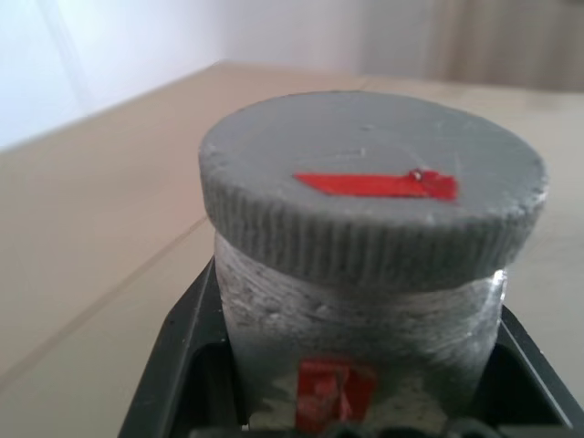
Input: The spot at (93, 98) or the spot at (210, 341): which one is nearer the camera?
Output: The spot at (210, 341).
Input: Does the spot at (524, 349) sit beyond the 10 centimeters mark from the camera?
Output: No.
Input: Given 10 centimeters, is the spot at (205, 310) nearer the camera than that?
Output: Yes.
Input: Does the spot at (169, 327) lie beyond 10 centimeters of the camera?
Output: No.
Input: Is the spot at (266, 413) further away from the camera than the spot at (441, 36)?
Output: No.
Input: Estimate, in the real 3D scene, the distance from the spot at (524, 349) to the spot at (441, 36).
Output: 101.3 centimeters.
